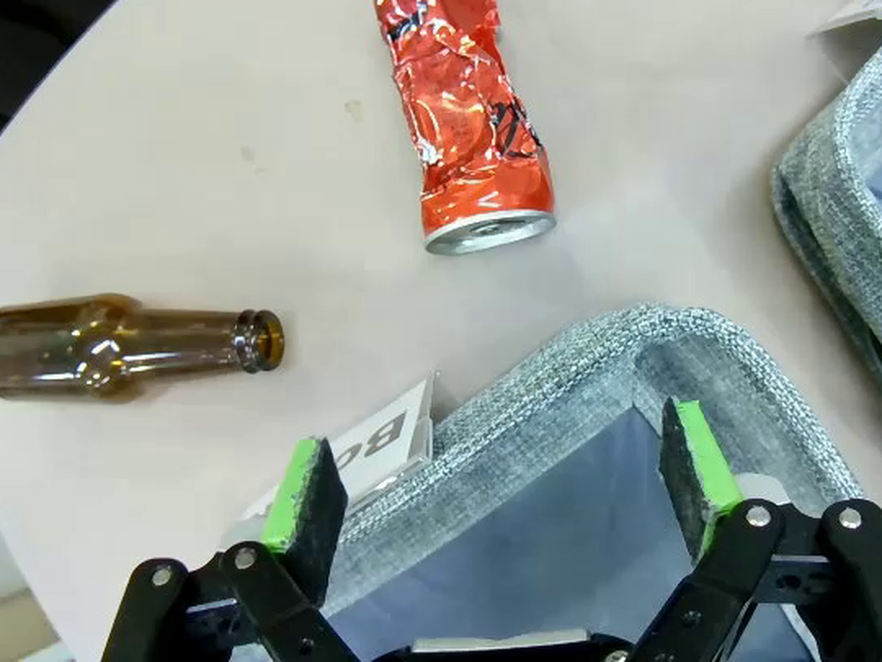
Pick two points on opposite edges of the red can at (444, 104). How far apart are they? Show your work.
Actual span ≈ 4.3 cm
Edge pixels: (404, 113), (511, 90)
Apparent span = √((511 − 404)² + (113 − 90)²) = 109 px
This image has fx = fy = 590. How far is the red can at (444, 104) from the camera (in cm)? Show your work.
Depth = focal length × actual span / apparent span = 590 × 4.3 / 109 = 23.3 cm
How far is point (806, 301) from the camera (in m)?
0.23
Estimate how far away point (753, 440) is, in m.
0.19
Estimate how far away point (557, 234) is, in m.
0.25
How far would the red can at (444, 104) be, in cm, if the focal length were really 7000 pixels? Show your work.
Depth = focal length × actual span / apparent span = 7000 × 4.3 / 109 = 276.1 cm
